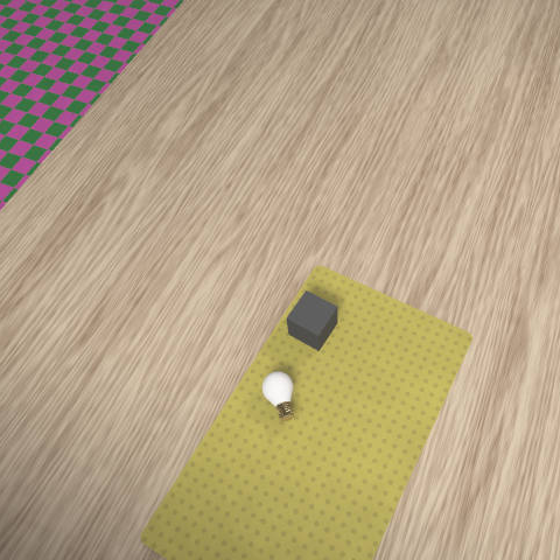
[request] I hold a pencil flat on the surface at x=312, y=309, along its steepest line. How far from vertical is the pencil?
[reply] 90°
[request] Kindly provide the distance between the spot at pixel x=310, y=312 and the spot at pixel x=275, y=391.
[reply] 10 cm
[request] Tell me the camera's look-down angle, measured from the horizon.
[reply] 59°
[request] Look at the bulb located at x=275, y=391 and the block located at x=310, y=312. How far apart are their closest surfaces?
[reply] 5 cm
